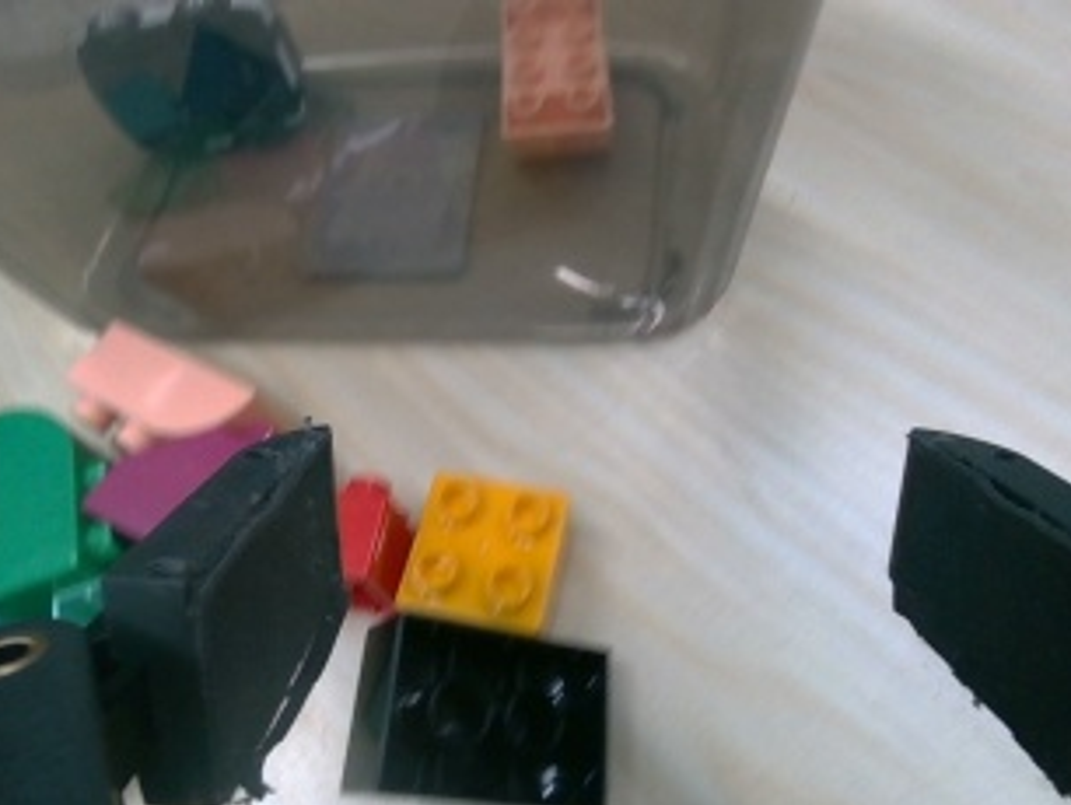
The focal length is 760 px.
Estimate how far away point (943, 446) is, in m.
0.088
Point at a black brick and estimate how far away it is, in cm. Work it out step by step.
Location: (484, 715)
Endpoints: (354, 699), (605, 723)
Size in the image = √((605 − 354)² + (723 − 699)²) = 252 px
Real size ≈ 5.0 cm
Depth = focal length × real size / size in the image = 760 × 5.0 / 252 = 15.1 cm
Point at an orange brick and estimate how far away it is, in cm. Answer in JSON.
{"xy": [554, 71], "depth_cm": 23.2}
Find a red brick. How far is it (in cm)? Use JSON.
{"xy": [372, 537], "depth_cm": 15.6}
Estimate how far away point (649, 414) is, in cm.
19.8
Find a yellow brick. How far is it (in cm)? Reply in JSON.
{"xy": [488, 554], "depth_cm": 16.3}
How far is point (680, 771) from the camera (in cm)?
15.7
